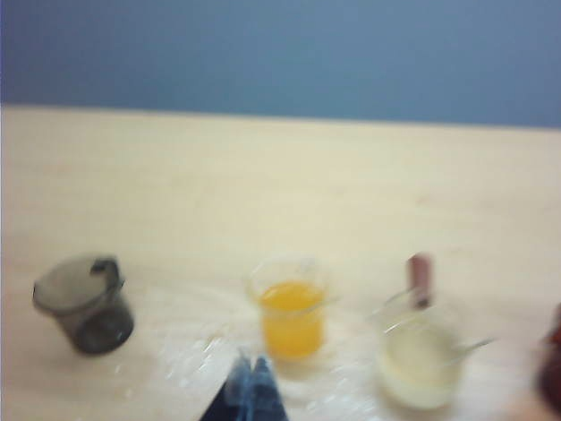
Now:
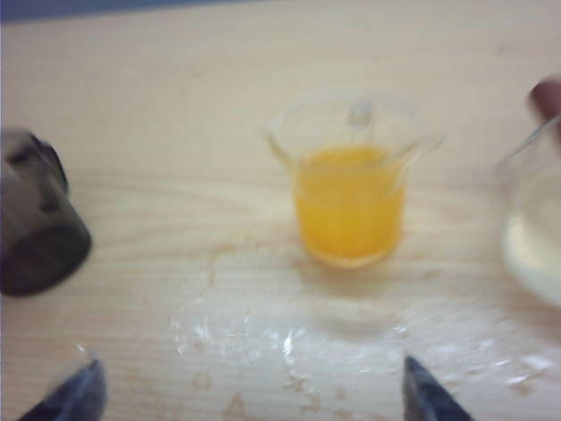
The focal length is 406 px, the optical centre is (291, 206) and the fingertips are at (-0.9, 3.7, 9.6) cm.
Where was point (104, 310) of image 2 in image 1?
[142, 371]
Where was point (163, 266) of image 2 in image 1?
[178, 344]
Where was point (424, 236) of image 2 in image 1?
[336, 341]
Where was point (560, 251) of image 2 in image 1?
[400, 368]
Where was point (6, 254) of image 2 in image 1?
[81, 326]
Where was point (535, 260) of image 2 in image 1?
[389, 371]
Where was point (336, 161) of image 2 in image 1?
[283, 300]
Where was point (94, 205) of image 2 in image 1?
[134, 294]
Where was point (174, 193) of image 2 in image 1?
[188, 290]
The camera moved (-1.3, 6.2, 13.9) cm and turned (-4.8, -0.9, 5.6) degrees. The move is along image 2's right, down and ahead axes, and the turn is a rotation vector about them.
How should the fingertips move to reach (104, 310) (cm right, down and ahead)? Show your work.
Same point in image 1: (142, 371)
Lens distortion: small
Corrected for the turn = (142, 371) rotated by (4.8, 0.9, -5.6) degrees = (168, 345)
Shift in x = 168 - 104 = 64 px
Pixels from centre = 168 - 291 = -123 px
Depth = (focal length * move right - pixels from centre * move ahead) / shift = (406 * (-1.3) - (-123) * 13.9) / 64 = (-527.8 - (-1709.7)) / 64 = 1181.9 / 64 = 18.5 cm
Right of the camera = (x - centre x) * depth / focal length = (104 - 291) * 18.5 / 406 = -8.5 cm
Down from the camera = (y - centre y) * depth / focal length = (310 - 206) * 18.5 / 406 = 4.7 cm
From the fingertips = (right, down, depth) - fingertips = (-8.5, 4.7, 18.5) - (-0.9, 3.7, 9.6) = (-7.6, 1.0, 8.9) cm
Between the fingers? no
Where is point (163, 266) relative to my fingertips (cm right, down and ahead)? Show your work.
Same point in image 1: (178, 344)
Lens distortion: small
Corrected for the turn = (178, 344) rotated by (4.8, 0.9, -5.6) degrees = (200, 316)
Shift in y = 316 - 266 = 50 px
Pixels from centre = 316 - 206 = 110 px
Depth = (focal length * move down - pixels from centre * move ahead) / shift = (406 * 6.2 - 110 * 13.9) / 50 = (2517.2 - 1529) / 50 = 988.2 / 50 = 19.8 cm
Right of the camera = (x - centre x) * depth / focal length = (163 - 291) * 19.8 / 406 = -6.2 cm
Down from the camera = (y - centre y) * depth / focal length = (266 - 206) * 19.8 / 406 = 2.9 cm
From the fingertips = (right, down, depth) - fingertips = (-6.2, 2.9, 19.8) - (-0.9, 3.7, 9.6) = (-5.3, -0.8, 10.2) cm
Between the fingers? no
